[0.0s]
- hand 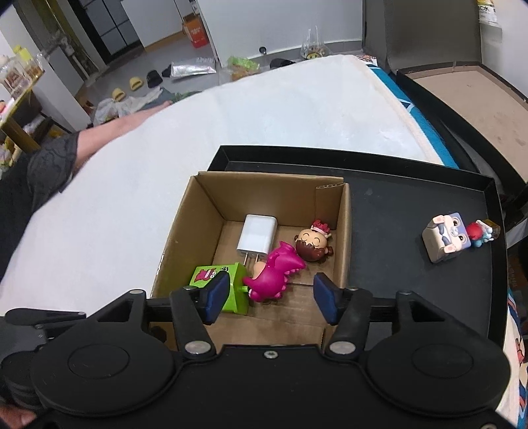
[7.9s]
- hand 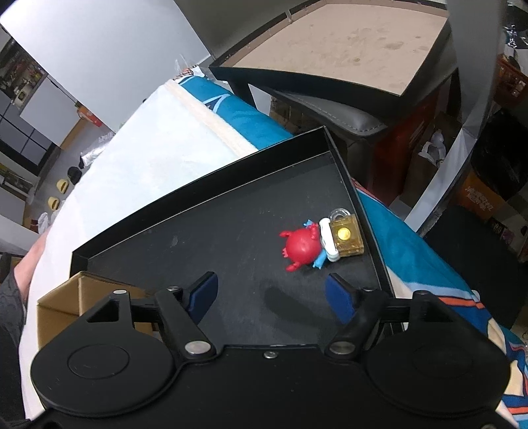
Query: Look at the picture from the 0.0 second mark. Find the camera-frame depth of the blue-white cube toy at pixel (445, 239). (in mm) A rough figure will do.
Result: 215
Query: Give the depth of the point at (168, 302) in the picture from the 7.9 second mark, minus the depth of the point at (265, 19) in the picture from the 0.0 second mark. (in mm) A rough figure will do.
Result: -955
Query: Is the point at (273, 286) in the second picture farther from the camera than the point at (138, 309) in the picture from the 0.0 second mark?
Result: yes
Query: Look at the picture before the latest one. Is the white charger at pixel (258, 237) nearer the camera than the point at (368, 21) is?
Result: yes
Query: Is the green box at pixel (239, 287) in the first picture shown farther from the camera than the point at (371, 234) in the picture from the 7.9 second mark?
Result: yes
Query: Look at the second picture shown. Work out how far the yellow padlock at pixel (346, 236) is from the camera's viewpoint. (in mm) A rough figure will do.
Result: 169
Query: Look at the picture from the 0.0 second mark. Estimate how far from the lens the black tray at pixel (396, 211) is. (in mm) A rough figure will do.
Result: 283
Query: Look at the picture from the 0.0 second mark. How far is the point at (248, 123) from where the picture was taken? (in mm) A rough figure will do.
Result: 411
